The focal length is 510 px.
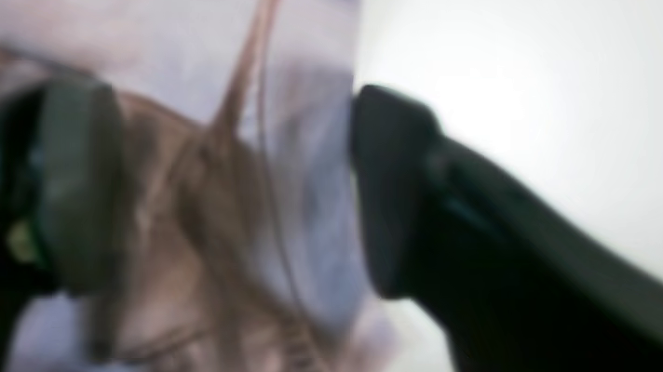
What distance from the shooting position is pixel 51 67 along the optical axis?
88 millimetres

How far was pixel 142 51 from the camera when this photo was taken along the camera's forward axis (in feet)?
0.30

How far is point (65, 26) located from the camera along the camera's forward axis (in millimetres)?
87

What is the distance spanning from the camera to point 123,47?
0.298ft
